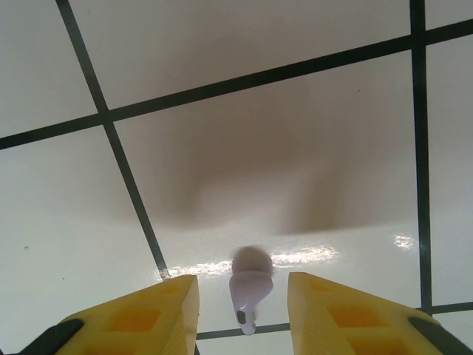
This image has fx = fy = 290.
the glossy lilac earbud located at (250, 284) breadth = 0.016 metres.
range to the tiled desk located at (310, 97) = 0.091 metres.
